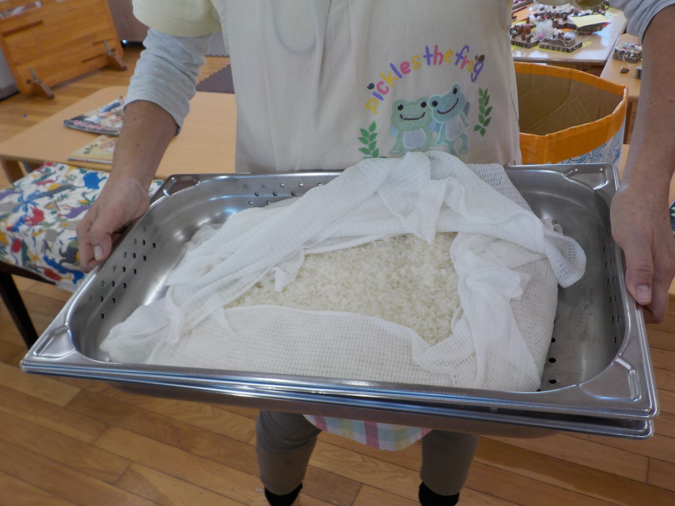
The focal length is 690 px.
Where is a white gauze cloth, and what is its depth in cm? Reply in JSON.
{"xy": [354, 340], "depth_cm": 65.3}
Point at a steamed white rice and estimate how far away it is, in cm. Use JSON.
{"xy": [375, 283], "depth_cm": 71.2}
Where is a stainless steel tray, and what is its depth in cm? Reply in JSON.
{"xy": [570, 376], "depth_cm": 64.6}
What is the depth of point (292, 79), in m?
0.772
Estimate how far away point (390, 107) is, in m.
0.774
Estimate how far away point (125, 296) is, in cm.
75.6
